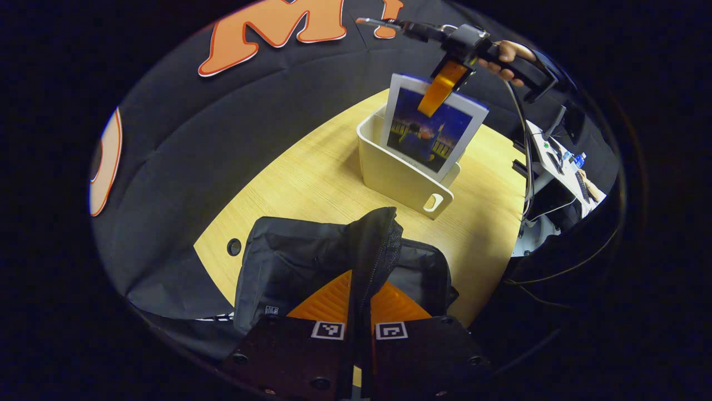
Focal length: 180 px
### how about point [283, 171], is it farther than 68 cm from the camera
nope

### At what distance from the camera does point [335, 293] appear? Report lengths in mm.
about 100 mm

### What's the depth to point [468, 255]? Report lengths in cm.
about 38.6 cm

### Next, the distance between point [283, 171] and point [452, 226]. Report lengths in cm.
about 54.3 cm

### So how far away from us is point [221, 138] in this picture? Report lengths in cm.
about 31.1 cm

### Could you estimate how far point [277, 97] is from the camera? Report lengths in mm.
about 354 mm

